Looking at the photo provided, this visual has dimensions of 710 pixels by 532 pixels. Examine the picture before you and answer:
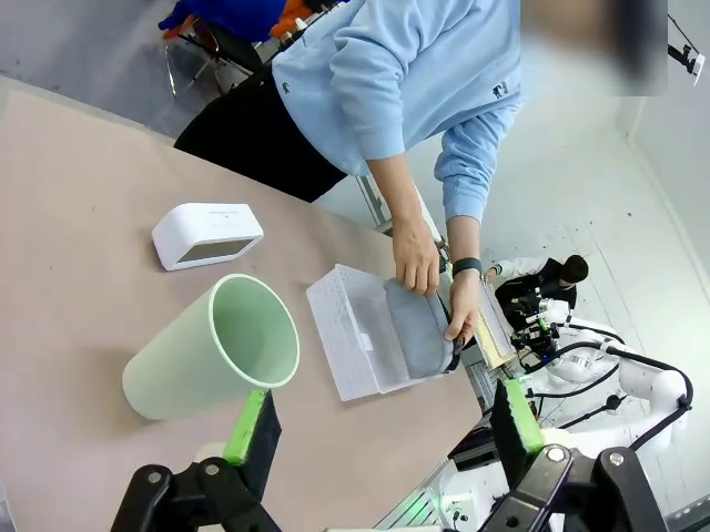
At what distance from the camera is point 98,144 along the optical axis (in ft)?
1.327

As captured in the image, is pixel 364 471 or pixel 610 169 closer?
pixel 364 471

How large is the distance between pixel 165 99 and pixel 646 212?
3.400 m

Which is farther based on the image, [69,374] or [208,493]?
[69,374]

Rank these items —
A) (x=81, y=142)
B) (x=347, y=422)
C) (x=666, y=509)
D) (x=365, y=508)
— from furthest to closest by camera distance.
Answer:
(x=666, y=509) > (x=347, y=422) > (x=365, y=508) > (x=81, y=142)

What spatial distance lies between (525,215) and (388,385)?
279.5cm

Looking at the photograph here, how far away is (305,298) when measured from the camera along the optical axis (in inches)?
25.44

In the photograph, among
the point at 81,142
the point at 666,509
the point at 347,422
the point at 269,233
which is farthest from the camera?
the point at 666,509

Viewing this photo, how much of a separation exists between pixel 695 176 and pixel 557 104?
48.08 inches

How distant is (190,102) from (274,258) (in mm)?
1969

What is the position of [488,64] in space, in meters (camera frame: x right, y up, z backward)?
(0.270, 0.421, -0.713)

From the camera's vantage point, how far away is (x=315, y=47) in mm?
675

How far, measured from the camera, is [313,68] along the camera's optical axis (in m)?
0.690

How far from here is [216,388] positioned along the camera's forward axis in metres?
0.262

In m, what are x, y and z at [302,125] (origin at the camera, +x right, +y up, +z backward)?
(-0.107, 0.293, -0.765)

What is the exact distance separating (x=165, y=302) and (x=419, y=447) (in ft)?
1.806

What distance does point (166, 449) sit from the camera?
0.324m

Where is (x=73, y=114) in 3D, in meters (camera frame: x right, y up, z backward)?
(-0.347, 0.194, -0.382)

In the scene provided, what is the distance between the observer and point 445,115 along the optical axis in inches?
31.56

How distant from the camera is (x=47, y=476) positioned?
0.703 feet

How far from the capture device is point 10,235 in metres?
0.269

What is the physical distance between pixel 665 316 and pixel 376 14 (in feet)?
9.871
